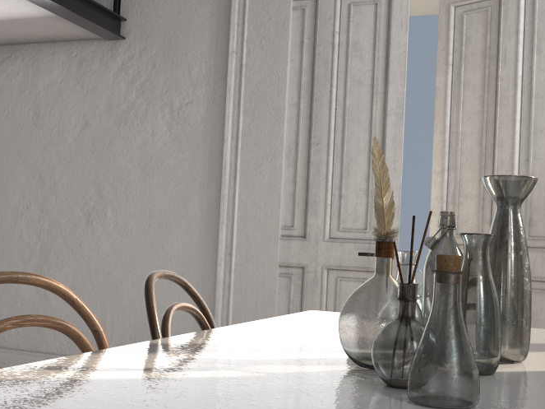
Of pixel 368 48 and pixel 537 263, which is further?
pixel 368 48

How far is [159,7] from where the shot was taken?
5240 millimetres

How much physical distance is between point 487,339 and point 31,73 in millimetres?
5010

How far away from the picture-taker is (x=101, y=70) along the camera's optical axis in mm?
5379

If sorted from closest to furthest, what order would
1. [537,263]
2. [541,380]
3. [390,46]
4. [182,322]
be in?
[541,380], [537,263], [390,46], [182,322]

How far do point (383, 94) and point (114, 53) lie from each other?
2.03 metres

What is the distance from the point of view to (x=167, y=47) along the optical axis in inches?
204

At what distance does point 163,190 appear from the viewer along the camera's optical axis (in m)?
5.12

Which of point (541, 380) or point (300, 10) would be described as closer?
point (541, 380)

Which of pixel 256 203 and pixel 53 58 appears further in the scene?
pixel 53 58

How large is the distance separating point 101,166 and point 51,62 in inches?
36.6

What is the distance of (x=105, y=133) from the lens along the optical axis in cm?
532

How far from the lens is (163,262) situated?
5.07 meters

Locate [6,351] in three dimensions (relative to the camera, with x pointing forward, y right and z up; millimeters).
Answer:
(5463, -1991, -1104)

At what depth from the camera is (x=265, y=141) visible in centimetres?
486

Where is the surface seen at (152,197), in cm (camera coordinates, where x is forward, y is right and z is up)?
(514, -84, 5)

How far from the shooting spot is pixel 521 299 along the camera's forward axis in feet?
4.83

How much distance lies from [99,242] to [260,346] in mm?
3920

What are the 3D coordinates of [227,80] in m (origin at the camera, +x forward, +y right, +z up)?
(4.94, -0.30, 0.84)

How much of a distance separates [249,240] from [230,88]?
1.04m

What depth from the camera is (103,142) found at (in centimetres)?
533

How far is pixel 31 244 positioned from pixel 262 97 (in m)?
2.11

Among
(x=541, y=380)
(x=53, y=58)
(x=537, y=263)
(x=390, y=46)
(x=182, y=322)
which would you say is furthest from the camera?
(x=53, y=58)
